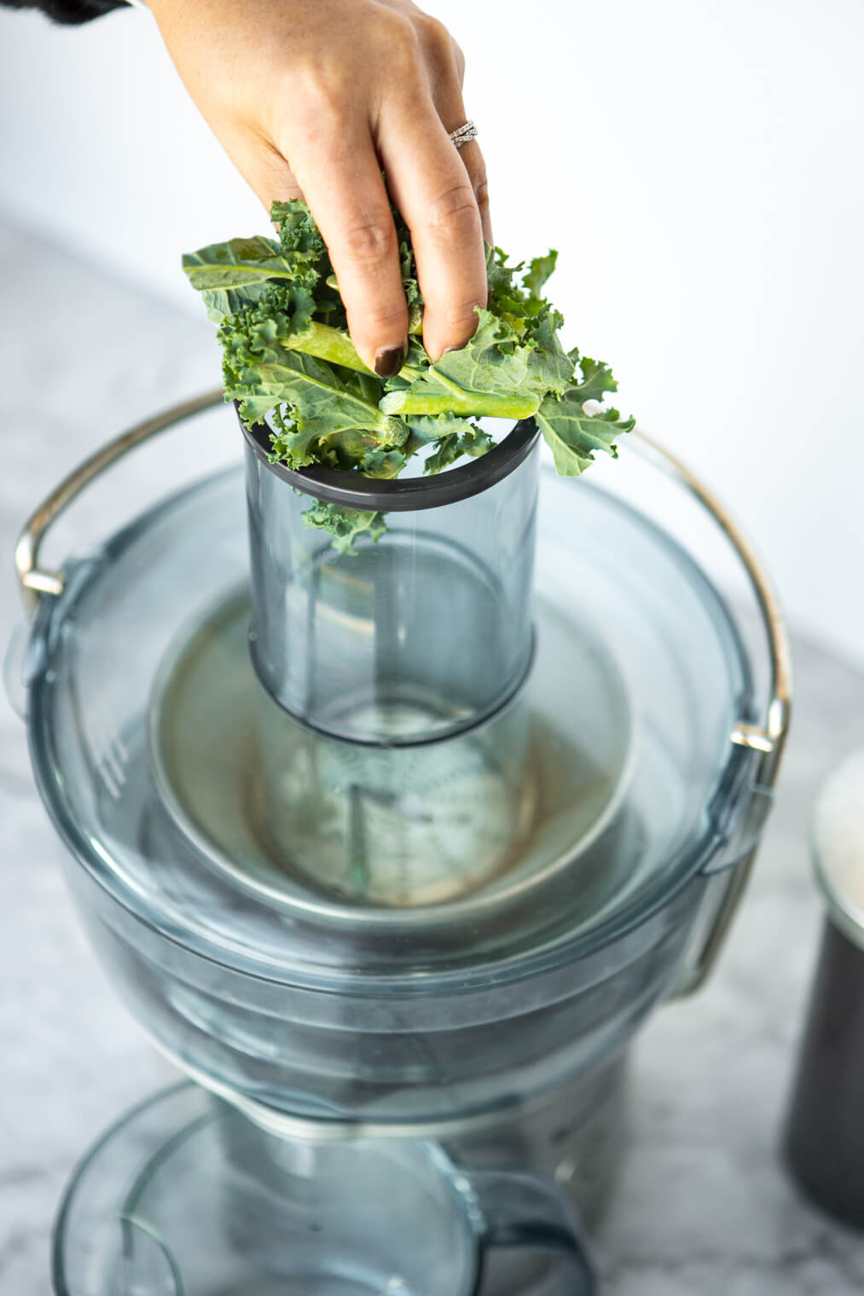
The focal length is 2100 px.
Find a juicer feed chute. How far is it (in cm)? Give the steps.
Position in the image: (396, 675)
Edges: (388, 901), (400, 481)
Apparent span = √((400 − 388)² + (901 − 481)²) = 420 px
True span ≈ 11.8 cm
Distance = focal length × true span ÷ apparent span = 2100 × 11.8 ÷ 420 = 59.0 cm
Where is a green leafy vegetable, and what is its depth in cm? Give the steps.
Position in the image: (408, 406)
Edges: (211, 316), (630, 425)
Apparent span = √((630 − 211)² + (425 − 316)²) = 433 px
True span ≈ 10.8 cm
Distance = focal length × true span ÷ apparent span = 2100 × 10.8 ÷ 433 = 52.4 cm
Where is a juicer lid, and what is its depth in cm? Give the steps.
Position in the image: (423, 945)
Edges: (34, 748), (781, 737)
Apparent span = √((781 − 34)² + (748 − 737)²) = 747 px
True span ≈ 23.0 cm
Distance = focal length × true span ÷ apparent span = 2100 × 23.0 ÷ 747 = 64.7 cm
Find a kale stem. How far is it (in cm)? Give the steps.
Position in the image: (460, 403)
Edges: (379, 402), (538, 406)
Apparent span = √((538 − 379)² + (406 − 402)²) = 159 px
True span ≈ 4.0 cm
Distance = focal length × true span ÷ apparent span = 2100 × 4.0 ÷ 159 = 52.8 cm
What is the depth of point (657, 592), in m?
0.694
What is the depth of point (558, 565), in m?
0.706
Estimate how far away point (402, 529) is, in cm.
54.7
